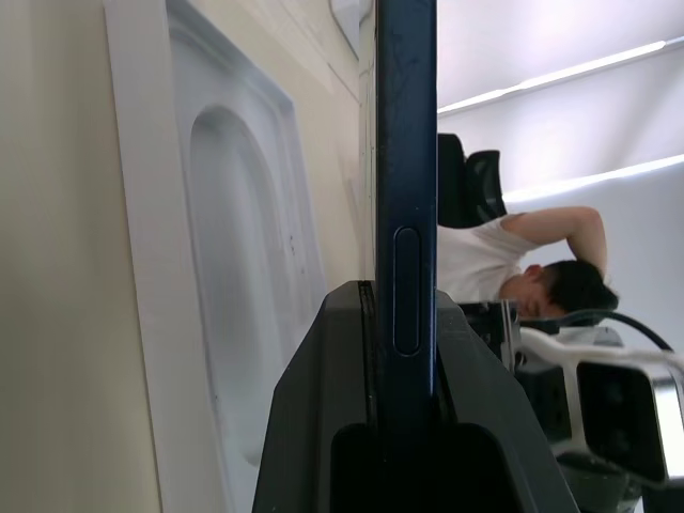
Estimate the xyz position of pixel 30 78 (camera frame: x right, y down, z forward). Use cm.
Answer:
(-7.6, -4.4, 10.1)

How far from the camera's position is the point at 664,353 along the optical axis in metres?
0.164

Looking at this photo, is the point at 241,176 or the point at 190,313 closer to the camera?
the point at 190,313

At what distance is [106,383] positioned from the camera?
0.104m

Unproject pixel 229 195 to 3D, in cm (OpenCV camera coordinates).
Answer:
(-4.7, -2.7, 17.5)

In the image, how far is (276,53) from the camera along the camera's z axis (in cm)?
26.0

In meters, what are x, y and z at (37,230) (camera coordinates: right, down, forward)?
(-0.069, -0.007, 0.095)

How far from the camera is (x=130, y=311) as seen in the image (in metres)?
0.115

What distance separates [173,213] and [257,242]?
5.6 centimetres

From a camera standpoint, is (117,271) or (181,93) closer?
(117,271)

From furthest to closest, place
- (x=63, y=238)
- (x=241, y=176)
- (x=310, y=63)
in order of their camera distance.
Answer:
1. (x=310, y=63)
2. (x=241, y=176)
3. (x=63, y=238)

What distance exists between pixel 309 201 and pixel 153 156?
0.382 ft

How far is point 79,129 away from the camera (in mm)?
112

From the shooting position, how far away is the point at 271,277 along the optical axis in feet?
0.639

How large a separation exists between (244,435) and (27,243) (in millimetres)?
91

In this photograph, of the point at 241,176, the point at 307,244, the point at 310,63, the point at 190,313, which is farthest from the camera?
the point at 310,63

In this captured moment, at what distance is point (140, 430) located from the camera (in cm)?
11.0

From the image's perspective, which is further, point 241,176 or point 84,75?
point 241,176

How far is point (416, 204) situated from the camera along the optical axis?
0.207 feet

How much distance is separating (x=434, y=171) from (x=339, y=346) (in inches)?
1.27

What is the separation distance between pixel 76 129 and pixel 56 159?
0.51 inches

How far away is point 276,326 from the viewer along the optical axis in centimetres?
19.0
